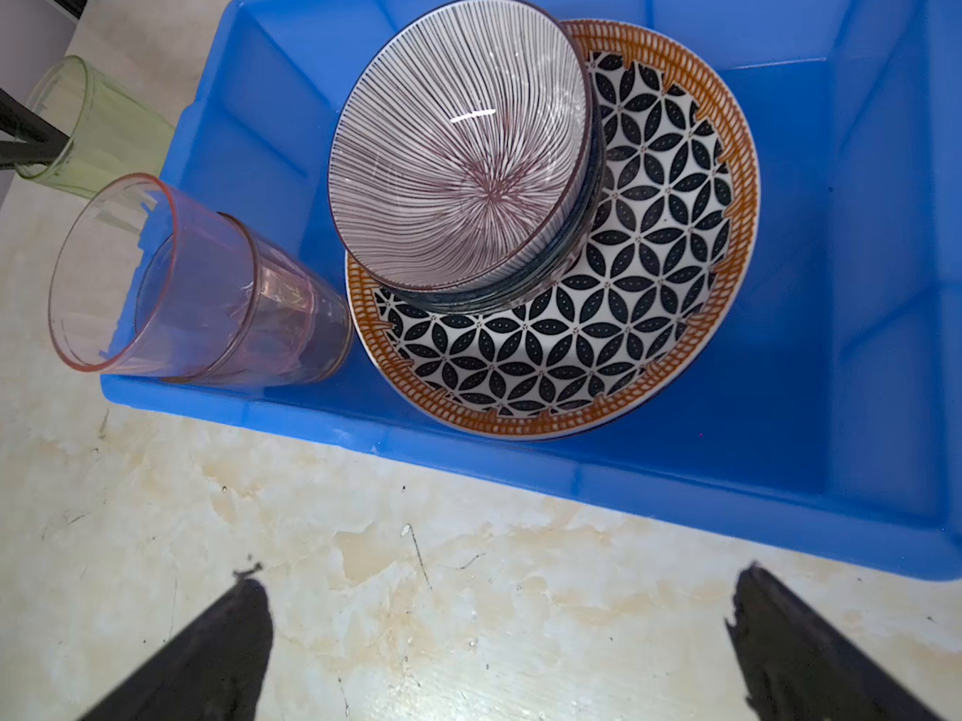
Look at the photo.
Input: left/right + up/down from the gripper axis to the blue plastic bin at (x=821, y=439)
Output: right: 14.6 centimetres, then down: 5.2 centimetres
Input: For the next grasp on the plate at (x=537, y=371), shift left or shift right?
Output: right
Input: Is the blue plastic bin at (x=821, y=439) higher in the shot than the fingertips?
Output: yes
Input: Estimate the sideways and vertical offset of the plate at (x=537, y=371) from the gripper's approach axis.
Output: right: 2.0 centimetres, then down: 3.7 centimetres
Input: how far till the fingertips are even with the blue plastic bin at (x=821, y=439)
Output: 10.6 centimetres
